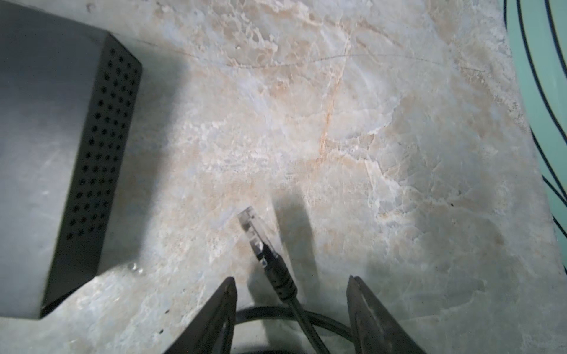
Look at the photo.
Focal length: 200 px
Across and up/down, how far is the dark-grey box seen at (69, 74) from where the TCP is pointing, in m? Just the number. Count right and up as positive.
(-0.083, 0.085)

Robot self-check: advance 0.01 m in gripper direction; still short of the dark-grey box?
Yes.

